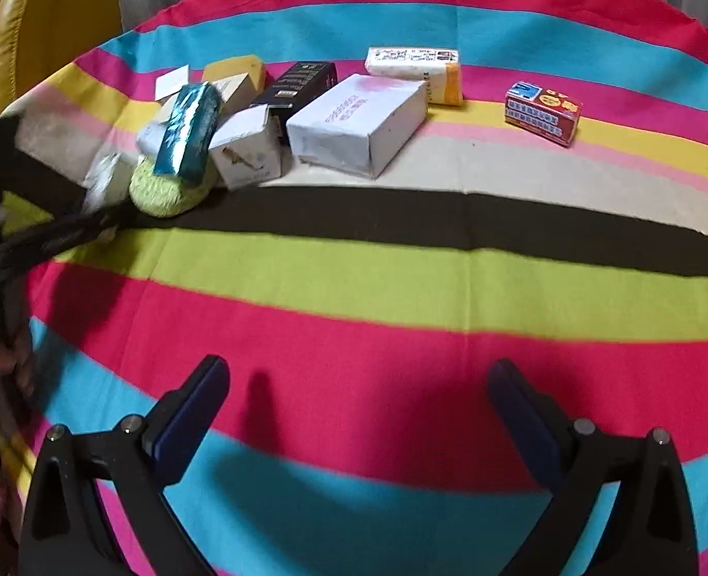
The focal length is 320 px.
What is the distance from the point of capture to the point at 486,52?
0.690ft

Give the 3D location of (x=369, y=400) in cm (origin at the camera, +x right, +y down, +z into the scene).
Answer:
(0.6, 4.4, 12.0)

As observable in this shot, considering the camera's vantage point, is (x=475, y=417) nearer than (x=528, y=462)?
No

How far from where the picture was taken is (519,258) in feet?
0.465

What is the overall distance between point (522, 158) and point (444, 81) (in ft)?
0.271

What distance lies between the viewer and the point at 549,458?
2.42 inches

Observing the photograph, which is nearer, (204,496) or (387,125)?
(204,496)

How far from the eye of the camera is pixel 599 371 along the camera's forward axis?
105 millimetres

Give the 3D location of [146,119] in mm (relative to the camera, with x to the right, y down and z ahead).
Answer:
(-244, -190, 271)

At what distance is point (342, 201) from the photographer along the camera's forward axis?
0.182 m

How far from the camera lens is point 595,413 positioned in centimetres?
9.6

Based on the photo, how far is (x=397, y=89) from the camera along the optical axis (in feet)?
0.612

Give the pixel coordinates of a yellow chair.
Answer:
(42, 29)

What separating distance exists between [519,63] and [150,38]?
0.435 metres

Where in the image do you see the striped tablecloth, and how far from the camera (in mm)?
(406, 280), 147 mm

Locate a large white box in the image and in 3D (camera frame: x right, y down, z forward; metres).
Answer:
[355,121], at (0.001, -0.098, 0.170)

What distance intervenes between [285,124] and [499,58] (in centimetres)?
20.5

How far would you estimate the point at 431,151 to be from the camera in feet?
0.642

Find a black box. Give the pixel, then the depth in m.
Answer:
(299,85), 0.204 m

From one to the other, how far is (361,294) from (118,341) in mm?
152

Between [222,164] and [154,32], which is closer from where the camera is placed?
[222,164]

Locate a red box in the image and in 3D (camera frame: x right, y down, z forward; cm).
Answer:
(542, 111), at (13.7, -12.5, 17.3)
